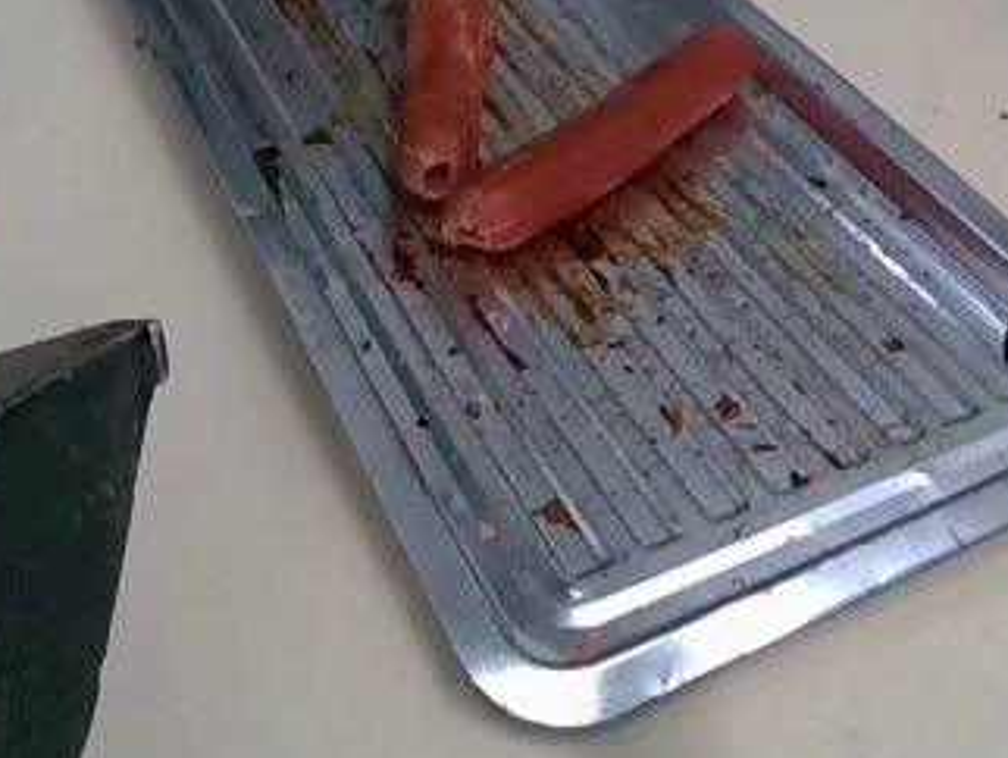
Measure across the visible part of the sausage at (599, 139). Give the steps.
Actual size ≈ 1.6 cm
Endpoints: (582, 113), (626, 178)
Size in pixels = √((626 - 582)² + (178 - 113)²) = 78 px
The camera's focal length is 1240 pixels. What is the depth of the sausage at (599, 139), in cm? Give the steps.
Distance = focal length × actual size / size in pixels = 1240 × 1.6 / 78 = 25.4 cm
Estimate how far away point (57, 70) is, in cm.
24.9
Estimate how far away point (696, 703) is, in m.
0.16
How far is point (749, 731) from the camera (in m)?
0.16
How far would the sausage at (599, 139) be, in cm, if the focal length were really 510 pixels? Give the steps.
Distance = focal length × actual size / size in pixels = 510 × 1.6 / 78 = 10.5 cm
